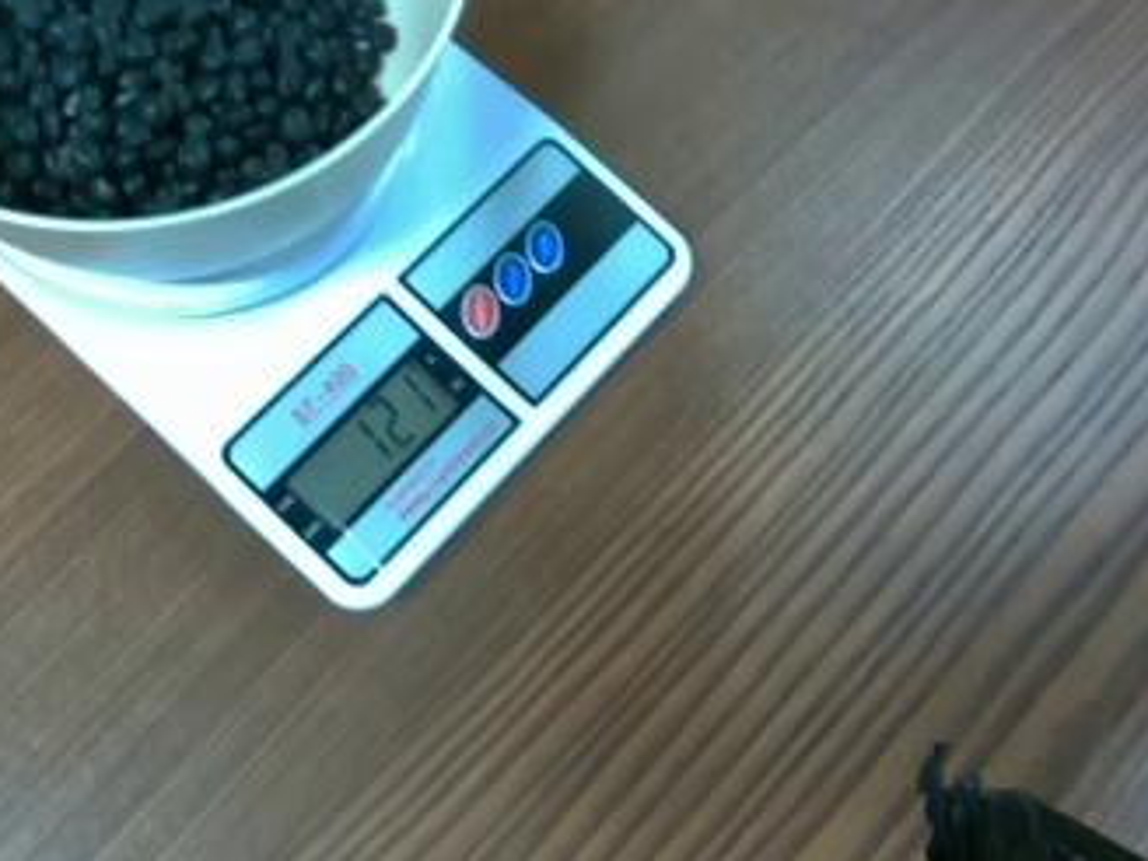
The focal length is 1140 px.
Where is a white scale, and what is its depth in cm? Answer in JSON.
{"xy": [355, 376], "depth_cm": 32.6}
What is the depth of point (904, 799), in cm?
31.6
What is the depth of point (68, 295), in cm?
32.4
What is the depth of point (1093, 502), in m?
0.342
